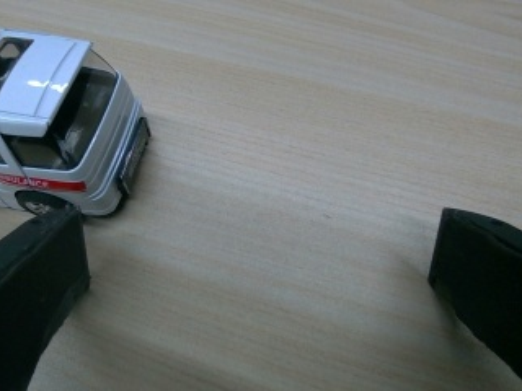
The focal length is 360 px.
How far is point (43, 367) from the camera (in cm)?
8.7
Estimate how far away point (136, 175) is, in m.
0.113
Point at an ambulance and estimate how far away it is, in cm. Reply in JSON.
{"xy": [30, 134], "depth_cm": 7.5}
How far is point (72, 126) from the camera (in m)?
0.087
